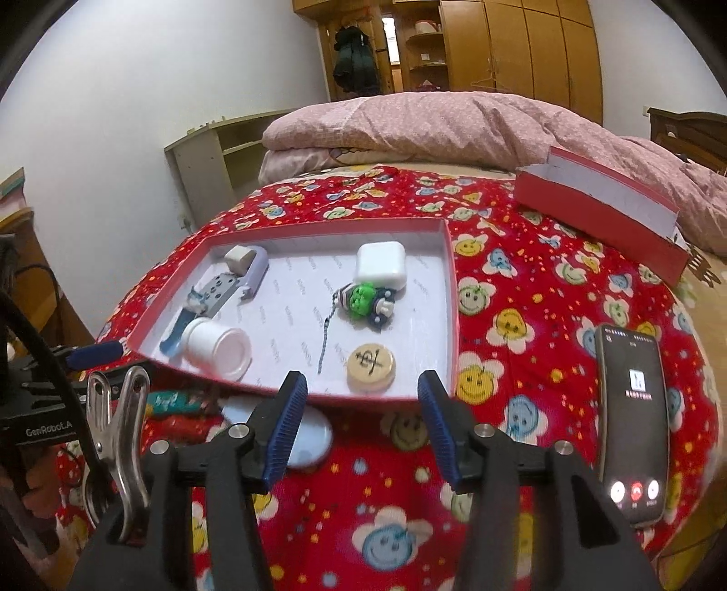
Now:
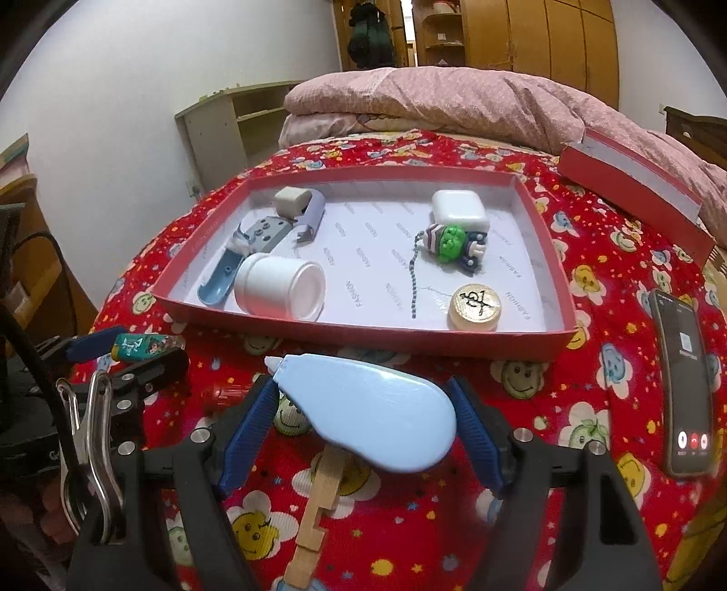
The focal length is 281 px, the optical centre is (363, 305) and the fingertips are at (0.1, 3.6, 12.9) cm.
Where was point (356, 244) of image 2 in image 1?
[286, 302]
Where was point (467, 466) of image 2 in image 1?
[343, 506]
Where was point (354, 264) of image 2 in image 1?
[281, 322]
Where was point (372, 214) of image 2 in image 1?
[306, 269]
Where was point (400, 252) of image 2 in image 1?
[320, 310]
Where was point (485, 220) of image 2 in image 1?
[401, 273]
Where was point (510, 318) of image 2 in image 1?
[404, 376]
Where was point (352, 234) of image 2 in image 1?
[285, 291]
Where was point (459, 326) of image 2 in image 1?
[351, 384]
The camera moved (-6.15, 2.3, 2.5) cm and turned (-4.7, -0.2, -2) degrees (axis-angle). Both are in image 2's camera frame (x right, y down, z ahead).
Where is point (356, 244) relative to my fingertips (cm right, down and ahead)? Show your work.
Same point in image 1: (286, 302)
Lens distortion: small
With the camera's turn undone = (286, 302) rotated by (4.7, 0.2, 2) degrees = (287, 276)
Parallax in x = 287 - 356 = -69 px
Pixels from centre = 287 - 363 = -76 px
Depth = (focal length × move right - pixels from centre × move ahead) / parallax = (281 × (-6.15) - (-76) × 2.5) / (-69) = (-1728.15 - (-190)) / (-69) = -1538.15 / (-69) = 22.3 cm
Right of the camera = (x - centre x) × depth / focal length = (356 - 363) × 22.3 / 281 = -0.6 cm
Down from the camera = (y - centre y) × depth / focal length = (244 - 305) × 22.3 / 281 = -4.8 cm
From the fingertips = (right, down, depth) - fingertips = (-0.6, -4.8, 22.3) - (0.1, 3.6, 12.9) = (-0.7, -8.4, 9.4) cm
Is that point where the fingertips would close? no
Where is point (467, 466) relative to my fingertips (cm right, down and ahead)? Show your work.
Same point in image 1: (343, 506)
Lens distortion: too large to triangulate
Estimated depth ≈ 11.0 cm
Right of the camera ≈ 4.9 cm
Down from the camera ≈ 7.6 cm
From the fingertips = (right, down, depth) - fingertips = (4.9, 7.6, 11.0) - (0.1, 3.6, 12.9) = (4.8, 4.0, -1.9) cm
Is that point where the fingertips would close? no
